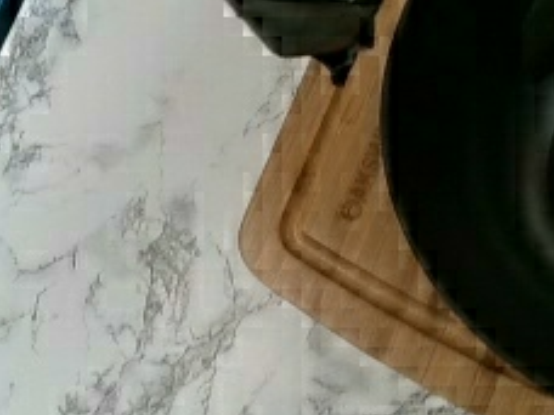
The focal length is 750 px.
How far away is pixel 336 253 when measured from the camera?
26.7 centimetres

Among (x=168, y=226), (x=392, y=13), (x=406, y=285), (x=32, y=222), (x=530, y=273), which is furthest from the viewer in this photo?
(x=32, y=222)

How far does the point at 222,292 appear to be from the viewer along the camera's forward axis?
0.303 m

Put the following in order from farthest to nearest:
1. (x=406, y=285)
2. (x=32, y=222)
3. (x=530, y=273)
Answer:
(x=32, y=222) > (x=406, y=285) > (x=530, y=273)

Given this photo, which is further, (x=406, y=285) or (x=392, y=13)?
(x=392, y=13)

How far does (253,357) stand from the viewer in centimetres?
29.0

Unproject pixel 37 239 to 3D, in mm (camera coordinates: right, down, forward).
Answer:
(-109, 14, 348)

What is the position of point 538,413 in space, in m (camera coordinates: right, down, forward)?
(0.080, 0.063, 0.228)

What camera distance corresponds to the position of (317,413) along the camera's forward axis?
10.78 inches

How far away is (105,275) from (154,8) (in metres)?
0.128

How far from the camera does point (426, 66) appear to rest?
8.91 inches

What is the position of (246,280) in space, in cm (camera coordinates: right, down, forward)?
(-1.2, 2.9, 29.9)

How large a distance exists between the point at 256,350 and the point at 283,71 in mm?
118

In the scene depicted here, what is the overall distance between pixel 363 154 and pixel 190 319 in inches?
3.86

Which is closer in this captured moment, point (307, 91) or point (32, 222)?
point (307, 91)

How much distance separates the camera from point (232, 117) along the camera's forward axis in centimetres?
32.3

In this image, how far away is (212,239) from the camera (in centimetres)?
31.1

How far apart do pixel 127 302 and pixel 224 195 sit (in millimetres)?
61

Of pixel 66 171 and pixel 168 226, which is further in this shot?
pixel 66 171

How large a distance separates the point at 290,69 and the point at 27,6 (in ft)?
0.525

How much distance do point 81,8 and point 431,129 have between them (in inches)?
8.65

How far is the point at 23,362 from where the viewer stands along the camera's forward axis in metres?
0.333

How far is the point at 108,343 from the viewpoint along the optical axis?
1.043 feet
